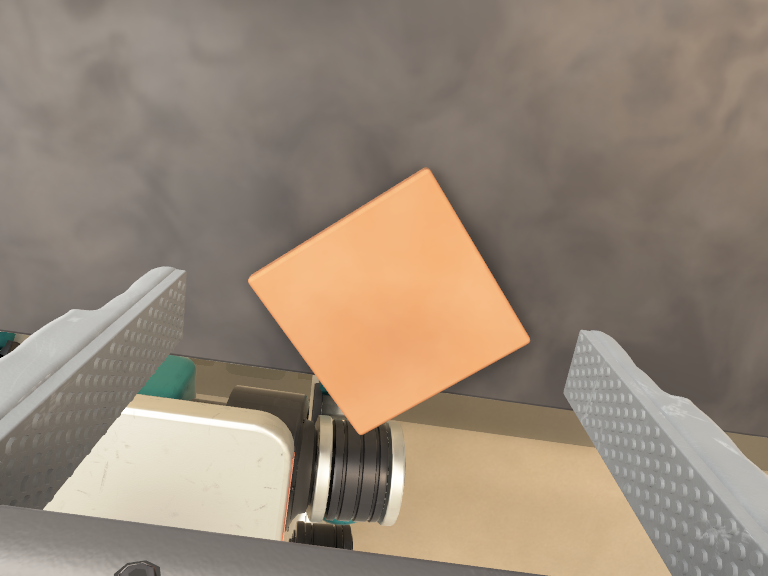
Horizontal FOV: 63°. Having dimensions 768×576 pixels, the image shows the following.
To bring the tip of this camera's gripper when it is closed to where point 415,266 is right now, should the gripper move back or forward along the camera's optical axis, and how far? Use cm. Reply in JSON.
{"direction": "forward", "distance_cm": 6.2}

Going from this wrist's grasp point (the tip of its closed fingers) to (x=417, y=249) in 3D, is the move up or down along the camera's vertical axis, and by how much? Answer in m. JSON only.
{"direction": "up", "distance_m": 0.031}

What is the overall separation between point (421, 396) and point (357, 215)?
0.09 metres

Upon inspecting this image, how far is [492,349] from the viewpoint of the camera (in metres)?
0.28

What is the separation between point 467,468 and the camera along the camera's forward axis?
117.8 centimetres

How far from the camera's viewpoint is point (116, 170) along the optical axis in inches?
10.36

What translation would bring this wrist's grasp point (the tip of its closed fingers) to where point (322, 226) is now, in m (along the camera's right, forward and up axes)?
(-0.026, 0.064, 0.042)

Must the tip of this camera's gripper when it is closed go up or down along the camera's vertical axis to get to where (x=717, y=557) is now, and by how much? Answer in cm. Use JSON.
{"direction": "down", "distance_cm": 3.6}

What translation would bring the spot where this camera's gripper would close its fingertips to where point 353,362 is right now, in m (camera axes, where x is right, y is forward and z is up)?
(-0.013, 0.076, -0.019)

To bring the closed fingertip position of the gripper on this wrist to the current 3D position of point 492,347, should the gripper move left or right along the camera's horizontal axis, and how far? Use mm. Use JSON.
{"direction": "right", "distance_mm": 50}

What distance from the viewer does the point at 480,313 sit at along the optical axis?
0.908 feet

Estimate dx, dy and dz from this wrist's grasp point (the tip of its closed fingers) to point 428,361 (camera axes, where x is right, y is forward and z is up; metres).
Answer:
(0.021, 0.076, -0.018)

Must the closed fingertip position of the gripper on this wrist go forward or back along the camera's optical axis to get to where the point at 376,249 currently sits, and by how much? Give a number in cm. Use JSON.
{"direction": "forward", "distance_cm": 5.9}

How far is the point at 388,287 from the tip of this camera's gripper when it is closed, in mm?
66

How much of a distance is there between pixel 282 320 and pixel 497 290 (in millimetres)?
95

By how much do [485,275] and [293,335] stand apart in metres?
0.09

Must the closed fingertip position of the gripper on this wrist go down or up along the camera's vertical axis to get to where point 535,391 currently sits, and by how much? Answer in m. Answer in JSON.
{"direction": "down", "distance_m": 0.034}

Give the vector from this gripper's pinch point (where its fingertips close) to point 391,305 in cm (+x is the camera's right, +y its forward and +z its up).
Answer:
(0.4, 6.7, 0.7)

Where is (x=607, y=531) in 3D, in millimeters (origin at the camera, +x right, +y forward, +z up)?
(437, 1227, -477)

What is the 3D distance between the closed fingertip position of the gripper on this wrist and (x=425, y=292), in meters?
0.07
